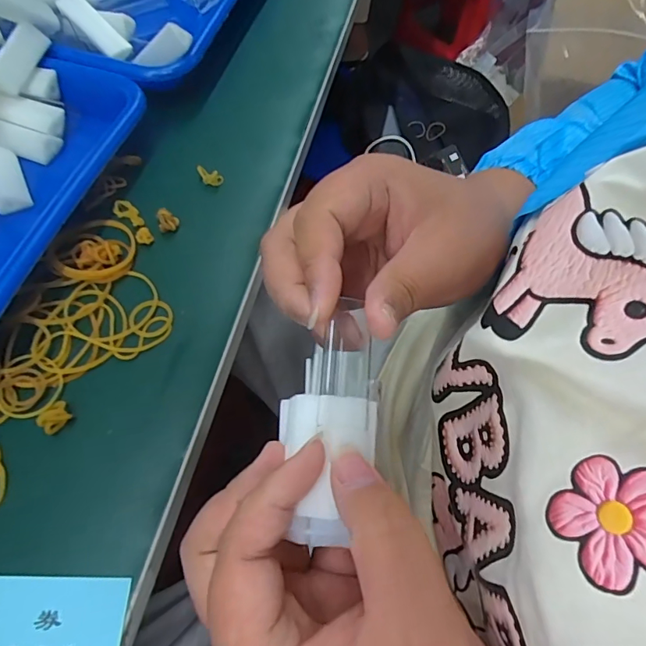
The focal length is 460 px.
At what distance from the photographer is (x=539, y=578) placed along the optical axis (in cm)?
13.6

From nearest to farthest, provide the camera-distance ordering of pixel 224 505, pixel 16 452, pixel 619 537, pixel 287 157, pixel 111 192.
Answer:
1. pixel 619 537
2. pixel 224 505
3. pixel 16 452
4. pixel 111 192
5. pixel 287 157

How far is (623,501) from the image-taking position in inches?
5.18

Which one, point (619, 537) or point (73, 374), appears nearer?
point (619, 537)

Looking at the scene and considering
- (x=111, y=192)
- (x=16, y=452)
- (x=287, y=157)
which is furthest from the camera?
(x=287, y=157)

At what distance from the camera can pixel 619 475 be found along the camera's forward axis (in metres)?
0.135

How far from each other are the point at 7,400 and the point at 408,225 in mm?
202

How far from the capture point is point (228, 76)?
0.347 metres

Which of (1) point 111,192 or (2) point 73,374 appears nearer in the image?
(2) point 73,374

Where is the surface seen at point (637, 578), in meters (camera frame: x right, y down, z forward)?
(0.084, 0.068, 0.122)

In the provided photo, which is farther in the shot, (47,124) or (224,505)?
(47,124)

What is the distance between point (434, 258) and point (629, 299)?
74 millimetres

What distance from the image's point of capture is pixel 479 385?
196mm

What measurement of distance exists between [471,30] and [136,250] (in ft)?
5.147

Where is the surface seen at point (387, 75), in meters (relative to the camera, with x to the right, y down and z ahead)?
(0.102, -0.393, 0.727)

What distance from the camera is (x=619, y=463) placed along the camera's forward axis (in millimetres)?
138

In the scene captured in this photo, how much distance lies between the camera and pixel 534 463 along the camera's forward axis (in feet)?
0.501

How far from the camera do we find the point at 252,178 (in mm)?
300

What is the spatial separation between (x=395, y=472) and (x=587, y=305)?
0.171 metres

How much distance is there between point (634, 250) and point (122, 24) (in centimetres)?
33.6

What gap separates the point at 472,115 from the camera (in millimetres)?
717

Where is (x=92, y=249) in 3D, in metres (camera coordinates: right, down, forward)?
(-0.123, -0.039, 0.244)

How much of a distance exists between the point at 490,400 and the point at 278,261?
10.7 cm
